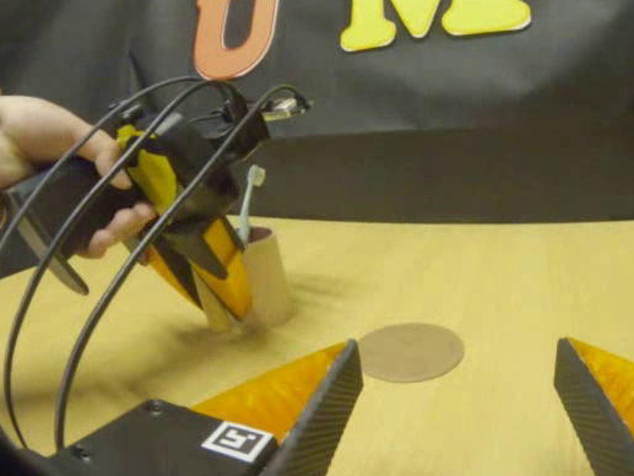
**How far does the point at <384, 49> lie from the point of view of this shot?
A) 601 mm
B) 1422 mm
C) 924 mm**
A

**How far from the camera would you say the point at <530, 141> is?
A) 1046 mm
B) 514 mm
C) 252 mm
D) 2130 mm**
B

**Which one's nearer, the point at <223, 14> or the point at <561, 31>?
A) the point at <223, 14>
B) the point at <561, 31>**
B

